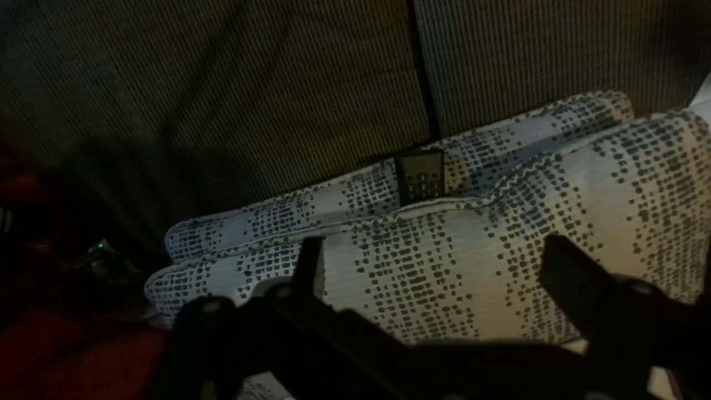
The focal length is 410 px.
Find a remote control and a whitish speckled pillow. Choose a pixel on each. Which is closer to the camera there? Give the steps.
Remote control: pixel (420, 175), depth ≈ 42.2 cm
Whitish speckled pillow: pixel (411, 272), depth ≈ 35.5 cm
Depths: 35.5 < 42.2
Closer: whitish speckled pillow
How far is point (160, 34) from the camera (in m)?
0.434
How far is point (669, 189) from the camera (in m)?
0.332
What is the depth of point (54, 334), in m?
0.540
